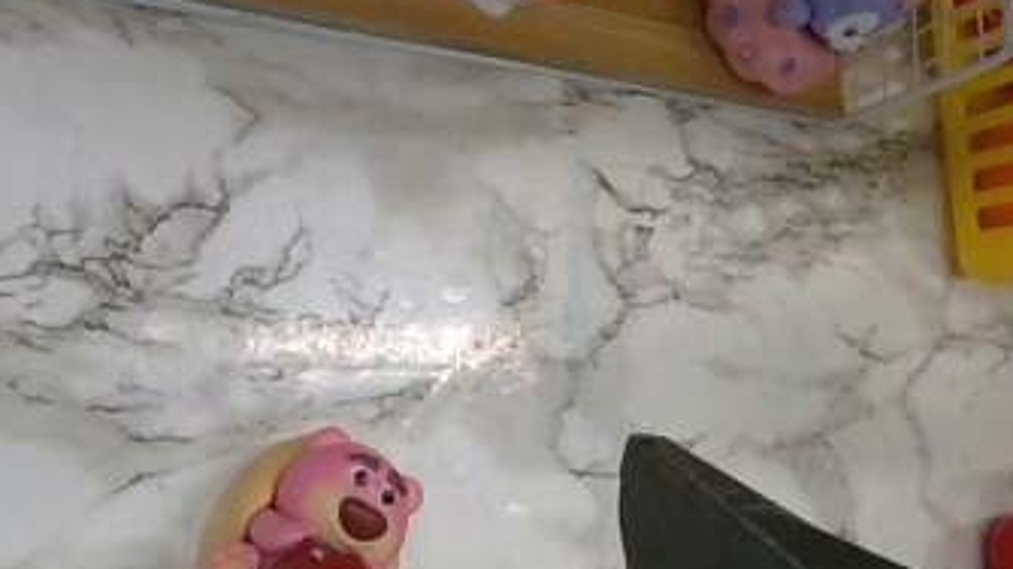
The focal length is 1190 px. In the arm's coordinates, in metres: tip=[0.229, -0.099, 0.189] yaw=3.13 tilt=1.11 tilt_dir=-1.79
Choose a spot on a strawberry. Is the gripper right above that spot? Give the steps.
Strawberry: at (315, 558)
Going straight down, the gripper lands at: (48, 504)
Gap right in the picture: about 0.057 m
Gap up in the picture: about -0.013 m
Picture right, in the arm's axes = (cos(yaw), sin(yaw)) = (cos(3.13), sin(3.13)) = (-1.000, 0.012)
Picture up, in the arm's axes = (-sin(yaw), cos(yaw)) = (-0.012, -1.000)
Move = gap right * picture right + gap up * picture up = 0.057 * (-1.000, 0.012) + (-0.013) * (-0.012, -1.000) = (-0.057, 0.014) m
Goal = tip + move = (0.229, -0.099) + (-0.057, 0.014) = (0.172, -0.085) m
Distance to move = sqrt((-0.057)^2 + 0.014^2) = 0.059 m
Lined up (within 0.02 m)? 0.059 >= 0.02, so no
